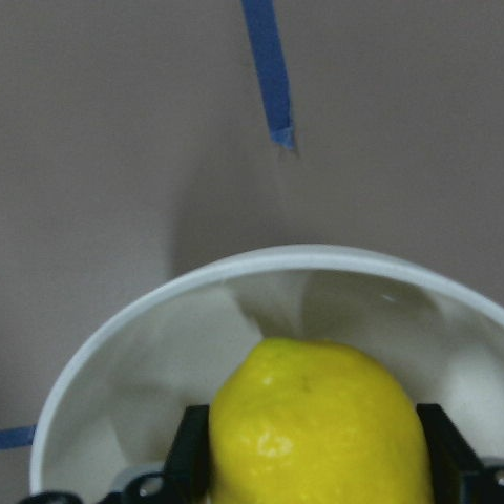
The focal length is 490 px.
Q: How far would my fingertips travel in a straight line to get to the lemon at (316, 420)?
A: 31 mm
